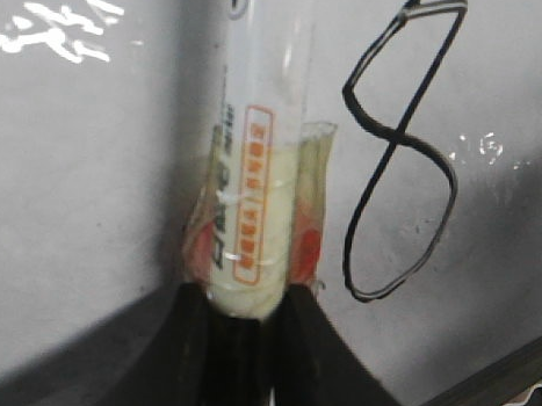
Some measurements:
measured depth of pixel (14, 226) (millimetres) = 106
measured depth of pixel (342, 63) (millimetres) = 139
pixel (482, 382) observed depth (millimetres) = 241
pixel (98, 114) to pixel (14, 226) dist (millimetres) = 26
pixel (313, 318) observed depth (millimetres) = 100
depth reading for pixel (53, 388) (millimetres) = 124
